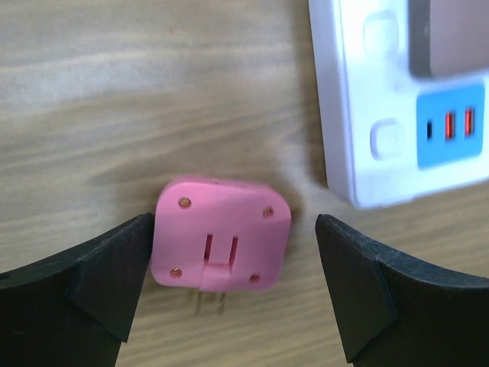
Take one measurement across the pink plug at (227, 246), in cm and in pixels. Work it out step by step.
Physical size ~ 6.3 cm
Endpoints: (154, 239), (284, 253)
Size in pixels = sqrt((284 - 154)**2 + (253 - 239)**2) = 131 px
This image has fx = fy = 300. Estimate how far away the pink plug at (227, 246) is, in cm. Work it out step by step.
Distance = focal length * physical size / size in pixels = 300 * 6.3 / 131 = 14.4 cm
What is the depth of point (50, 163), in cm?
13.7
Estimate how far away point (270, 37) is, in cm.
13.9
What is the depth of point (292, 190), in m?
0.160
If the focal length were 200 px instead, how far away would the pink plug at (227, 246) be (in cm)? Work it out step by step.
Distance = focal length * physical size / size in pixels = 200 * 6.3 / 131 = 9.6 cm
